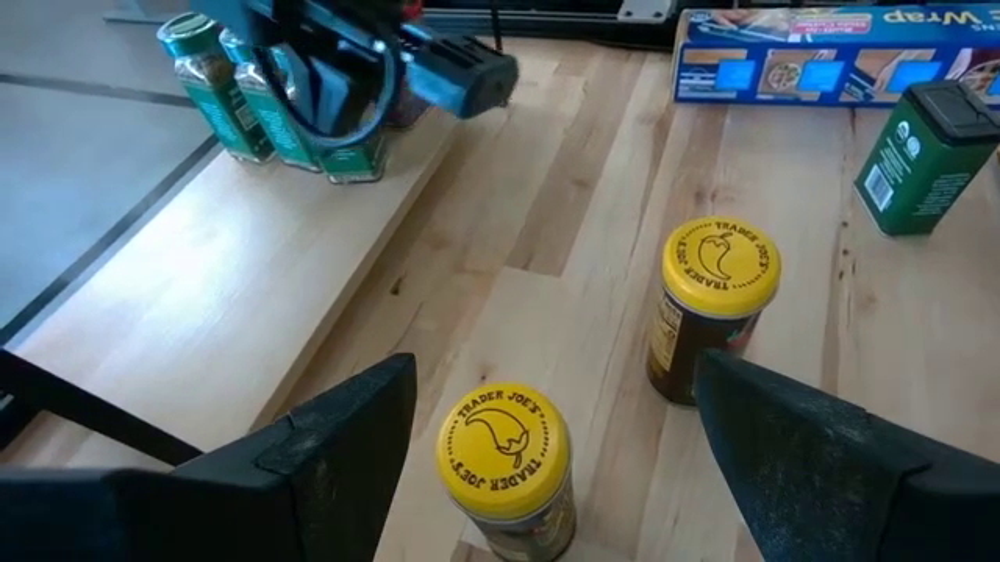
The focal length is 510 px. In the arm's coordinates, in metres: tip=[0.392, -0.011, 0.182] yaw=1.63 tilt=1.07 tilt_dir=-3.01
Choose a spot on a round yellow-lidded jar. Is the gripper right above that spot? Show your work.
Round yellow-lidded jar: pixel (721, 255)
Going straight down, the gripper lands at: (565, 502)
Gap right in the picture ≈ 0.075 m
Gap up in the picture ≈ 0.096 m
Picture right, in the arm's axes = (cos(yaw), sin(yaw)) = (cos(1.63), sin(1.63)) = (-0.059, 0.998)
Picture up, in the arm's axes = (-sin(yaw), cos(yaw)) = (-0.998, -0.059)
Move = gap right × picture right + gap up × picture up = 0.075 × (-0.059, 0.998) + 0.096 × (-0.998, -0.059) = (-0.100, 0.069) m
Target = tip + move = (0.392, -0.011) + (-0.100, 0.069) = (0.292, 0.058) m
Distance to move = √((-0.100)² + 0.069²) = 0.121 m
Lined up (within 0.02 m)? 0.121 ≥ 0.02, so no
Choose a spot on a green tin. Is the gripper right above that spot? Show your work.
Green tin: pixel (935, 145)
Going straight down, the gripper lands at: (565, 502)
Gap right in the picture ≈ 0.231 m
Gap up in the picture ≈ 0.198 m
Picture right, in the arm's axes = (cos(yaw), sin(yaw)) = (cos(1.63), sin(1.63)) = (-0.059, 0.998)
Picture up, in the arm's axes = (-sin(yaw), cos(yaw)) = (-0.998, -0.059)
Move = gap right × picture right + gap up × picture up = 0.231 × (-0.059, 0.998) + 0.198 × (-0.998, -0.059) = (-0.211, 0.219) m
Target = tip + move = (0.392, -0.011) + (-0.211, 0.219) = (0.181, 0.208) m
Distance to move = √((-0.211)² + 0.219²) = 0.304 m
Lined up (within 0.02 m)? 0.304 ≥ 0.02, so no
